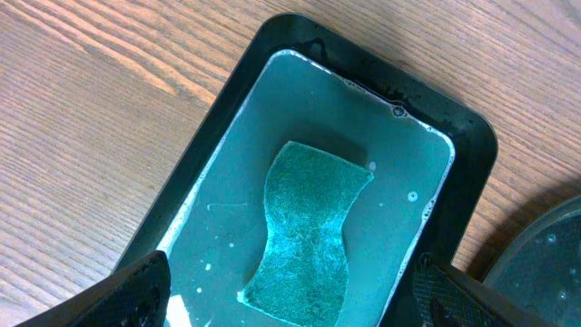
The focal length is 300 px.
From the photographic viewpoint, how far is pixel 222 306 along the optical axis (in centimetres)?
21.3

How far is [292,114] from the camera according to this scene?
9.15 inches

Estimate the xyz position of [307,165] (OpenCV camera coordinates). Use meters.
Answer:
(0.010, 0.001, 0.201)

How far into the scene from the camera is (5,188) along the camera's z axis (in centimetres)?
21.1

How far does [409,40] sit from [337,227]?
174 millimetres

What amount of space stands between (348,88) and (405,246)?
133 millimetres

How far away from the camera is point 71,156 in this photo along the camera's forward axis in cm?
21.8

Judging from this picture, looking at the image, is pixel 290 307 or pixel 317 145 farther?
pixel 317 145

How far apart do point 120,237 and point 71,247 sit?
34 millimetres

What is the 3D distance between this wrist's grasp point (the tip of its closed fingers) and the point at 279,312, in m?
0.110

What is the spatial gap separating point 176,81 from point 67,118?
0.280ft

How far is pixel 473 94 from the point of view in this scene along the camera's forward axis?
253 mm

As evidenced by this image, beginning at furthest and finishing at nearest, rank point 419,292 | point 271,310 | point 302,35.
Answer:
point 302,35
point 271,310
point 419,292

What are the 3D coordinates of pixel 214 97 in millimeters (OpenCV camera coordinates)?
(-62, -52, 233)

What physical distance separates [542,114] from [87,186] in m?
0.378

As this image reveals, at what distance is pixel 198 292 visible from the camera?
0.212 m

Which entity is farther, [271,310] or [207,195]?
[207,195]

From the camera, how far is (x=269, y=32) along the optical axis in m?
0.210

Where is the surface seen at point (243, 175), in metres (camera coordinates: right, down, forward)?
(-0.037, 0.009, 0.224)

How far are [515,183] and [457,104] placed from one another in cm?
10.0

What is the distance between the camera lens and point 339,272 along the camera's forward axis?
0.199 m

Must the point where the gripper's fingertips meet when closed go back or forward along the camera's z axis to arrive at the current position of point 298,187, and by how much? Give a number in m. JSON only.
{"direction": "forward", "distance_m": 0.104}

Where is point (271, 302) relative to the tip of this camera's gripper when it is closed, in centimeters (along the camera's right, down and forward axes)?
(-1.2, 5.5, 9.2)

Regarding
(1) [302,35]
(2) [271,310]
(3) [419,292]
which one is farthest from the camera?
(1) [302,35]

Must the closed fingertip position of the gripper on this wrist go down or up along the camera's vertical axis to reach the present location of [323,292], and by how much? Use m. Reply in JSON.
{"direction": "down", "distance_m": 0.050}

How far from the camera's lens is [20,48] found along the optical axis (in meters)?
0.223

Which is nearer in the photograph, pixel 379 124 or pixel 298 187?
pixel 298 187
